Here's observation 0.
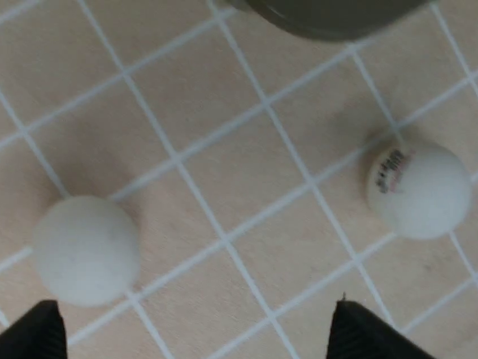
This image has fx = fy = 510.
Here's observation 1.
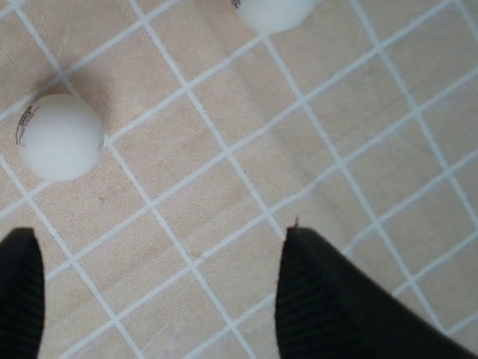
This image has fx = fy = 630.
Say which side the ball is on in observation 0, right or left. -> Left
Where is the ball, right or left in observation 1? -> Left
